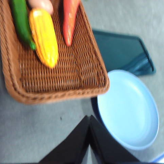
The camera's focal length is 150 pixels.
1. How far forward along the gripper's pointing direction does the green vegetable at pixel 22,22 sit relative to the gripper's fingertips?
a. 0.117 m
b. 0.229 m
b.
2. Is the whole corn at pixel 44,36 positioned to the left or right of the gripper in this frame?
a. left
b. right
a.
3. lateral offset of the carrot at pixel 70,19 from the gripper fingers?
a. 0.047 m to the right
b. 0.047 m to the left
b.
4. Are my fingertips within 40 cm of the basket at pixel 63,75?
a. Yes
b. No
a.
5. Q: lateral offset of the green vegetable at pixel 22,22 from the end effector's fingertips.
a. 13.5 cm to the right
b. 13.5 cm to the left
b.
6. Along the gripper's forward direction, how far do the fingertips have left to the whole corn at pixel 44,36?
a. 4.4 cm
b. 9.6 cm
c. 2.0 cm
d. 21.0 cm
d.
